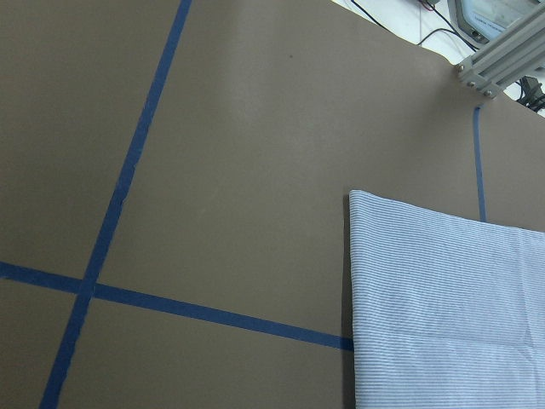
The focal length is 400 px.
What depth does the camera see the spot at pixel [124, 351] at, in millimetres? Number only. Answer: 271
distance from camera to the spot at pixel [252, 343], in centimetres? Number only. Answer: 30.9
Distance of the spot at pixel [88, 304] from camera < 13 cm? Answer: no
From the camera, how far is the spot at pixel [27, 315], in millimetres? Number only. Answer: 254
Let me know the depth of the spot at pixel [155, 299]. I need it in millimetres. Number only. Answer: 290
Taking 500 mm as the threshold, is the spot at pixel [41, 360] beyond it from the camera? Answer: no
